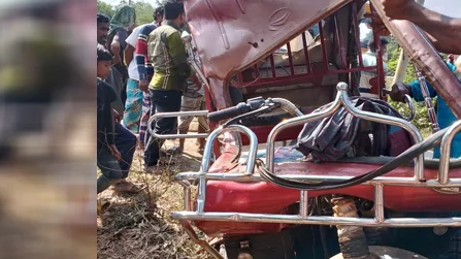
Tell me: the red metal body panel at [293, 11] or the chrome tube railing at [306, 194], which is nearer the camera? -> chrome tube railing
